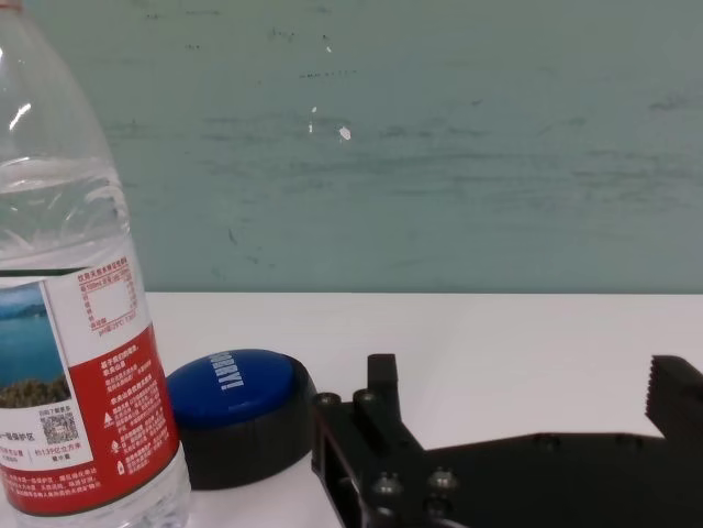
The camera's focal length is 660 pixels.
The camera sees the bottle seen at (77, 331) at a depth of 0.219 metres.
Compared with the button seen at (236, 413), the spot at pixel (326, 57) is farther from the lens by 0.172 metres.
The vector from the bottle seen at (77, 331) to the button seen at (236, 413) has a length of 0.097 metres.
